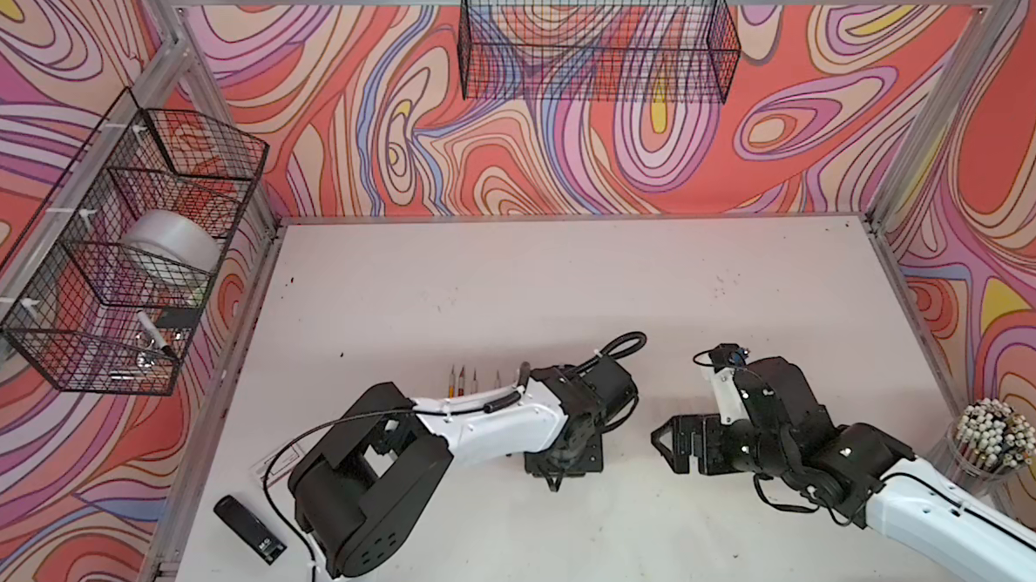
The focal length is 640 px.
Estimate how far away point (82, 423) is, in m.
0.775
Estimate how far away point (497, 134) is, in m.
1.128
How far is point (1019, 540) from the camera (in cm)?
48.0
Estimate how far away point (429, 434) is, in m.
0.514
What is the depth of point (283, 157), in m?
1.159
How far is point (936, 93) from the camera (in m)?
1.057
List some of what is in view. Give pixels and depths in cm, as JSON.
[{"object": "white tape roll", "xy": [174, 247], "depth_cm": 73.9}, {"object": "clear cup of craft knives", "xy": [990, 438], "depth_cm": 74.3}]
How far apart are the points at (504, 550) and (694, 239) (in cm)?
64.8
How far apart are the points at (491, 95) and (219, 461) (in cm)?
70.8
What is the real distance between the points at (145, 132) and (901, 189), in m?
1.242
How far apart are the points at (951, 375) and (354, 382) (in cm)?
99.9
